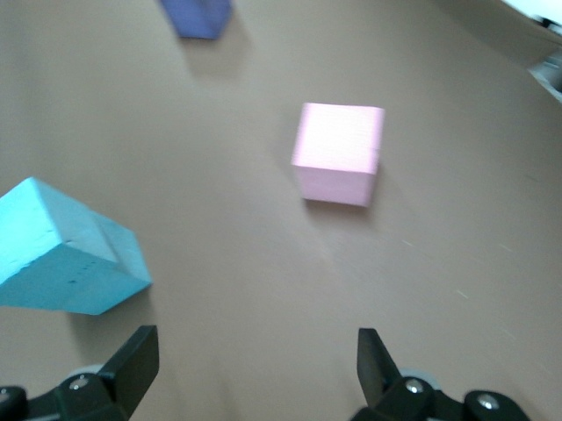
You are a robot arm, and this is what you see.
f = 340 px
fingertip move to the blue block seen at (68, 259) (L/R, U/D, F/B) - Left: 5.3 inches, then up: 0.8 inches, then forward: 2.8 inches
